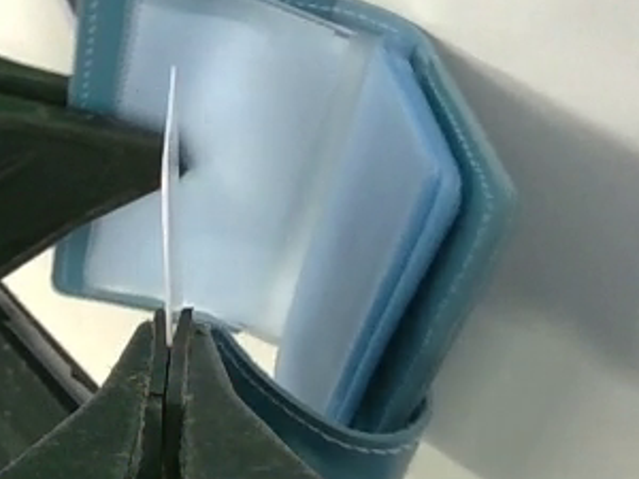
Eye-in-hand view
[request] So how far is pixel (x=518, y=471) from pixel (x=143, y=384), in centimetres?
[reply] 11.5 centimetres
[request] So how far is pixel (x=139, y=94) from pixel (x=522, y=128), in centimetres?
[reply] 8.8 centimetres
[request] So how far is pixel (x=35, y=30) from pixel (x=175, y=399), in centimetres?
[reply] 25.1 centimetres
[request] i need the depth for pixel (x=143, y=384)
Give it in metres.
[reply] 0.112 metres
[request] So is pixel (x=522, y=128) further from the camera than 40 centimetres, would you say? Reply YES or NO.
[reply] NO
